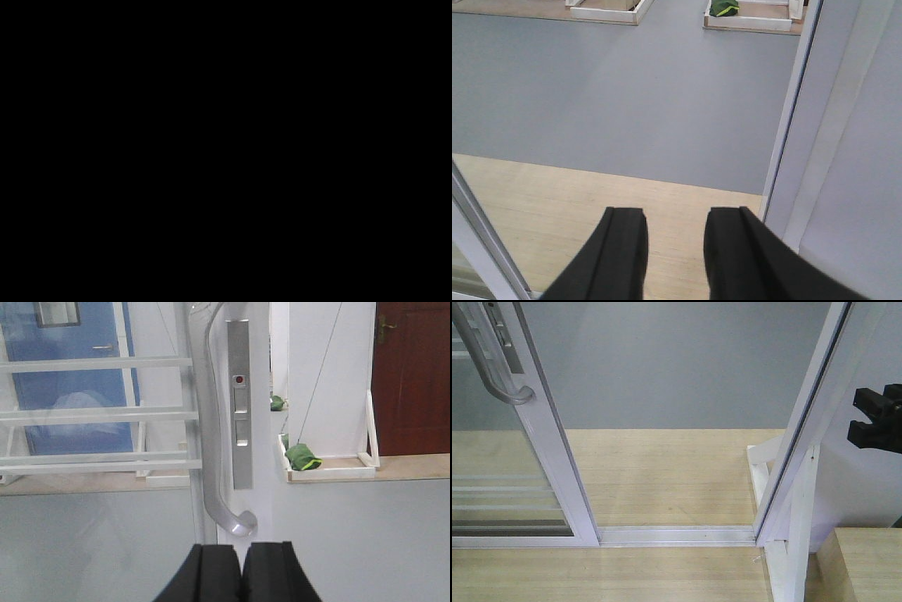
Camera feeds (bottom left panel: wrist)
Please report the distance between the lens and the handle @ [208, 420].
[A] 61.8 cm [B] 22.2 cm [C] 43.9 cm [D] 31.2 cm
[C] 43.9 cm
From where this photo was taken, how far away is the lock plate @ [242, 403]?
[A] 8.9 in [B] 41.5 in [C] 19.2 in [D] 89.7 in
[C] 19.2 in
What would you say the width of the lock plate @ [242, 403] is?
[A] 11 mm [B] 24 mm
[B] 24 mm
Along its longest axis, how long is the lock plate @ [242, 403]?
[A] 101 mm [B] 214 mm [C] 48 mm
[B] 214 mm
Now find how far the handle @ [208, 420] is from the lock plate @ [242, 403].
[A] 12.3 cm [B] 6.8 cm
[B] 6.8 cm
